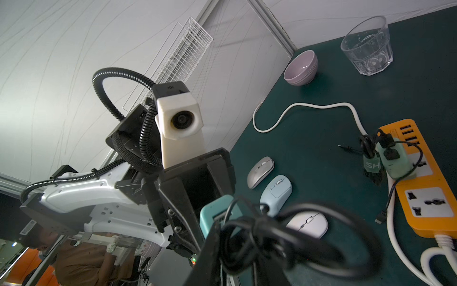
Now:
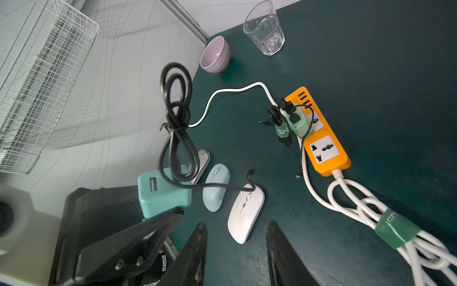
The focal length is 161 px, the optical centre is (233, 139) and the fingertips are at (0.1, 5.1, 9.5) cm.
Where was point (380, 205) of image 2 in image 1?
out of view
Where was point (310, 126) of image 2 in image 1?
[411, 169]
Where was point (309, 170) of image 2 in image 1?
[397, 219]
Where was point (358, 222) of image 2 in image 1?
out of view
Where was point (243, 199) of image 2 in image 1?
[302, 219]
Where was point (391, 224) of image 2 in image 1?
out of view
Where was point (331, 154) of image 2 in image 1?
[438, 212]
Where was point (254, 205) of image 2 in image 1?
[314, 230]
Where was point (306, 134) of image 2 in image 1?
[403, 177]
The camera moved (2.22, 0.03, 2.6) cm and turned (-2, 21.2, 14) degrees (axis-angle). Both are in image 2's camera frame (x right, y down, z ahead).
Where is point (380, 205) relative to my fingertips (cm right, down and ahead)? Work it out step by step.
In image 1: out of view, so can't triangulate
Estimated depth ≈ 21.0 cm
Right of the camera ≈ 19.2 cm
Down from the camera ≈ 8.1 cm
Offset = (right, down, depth) - fingertips = (19.2, 8.1, 21.0) - (0.1, 5.1, 9.5) = (19.1, 3.0, 11.5) cm
Between the fingers? no
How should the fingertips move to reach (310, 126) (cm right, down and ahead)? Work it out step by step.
In image 1: (411, 169)
Lens distortion: small
With the camera's turn undone = (411, 169) rotated by (2, -21.2, -14) degrees = (315, 130)
Parallax in x = 315 - 310 = 5 px, too small to triangulate
Estimated depth ≈ 26.3 cm
Right of the camera ≈ 12.5 cm
Down from the camera ≈ -1.9 cm
Offset = (right, down, depth) - fingertips = (12.5, -1.9, 26.3) - (0.1, 5.1, 9.5) = (12.4, -7.0, 16.8) cm
Between the fingers? no
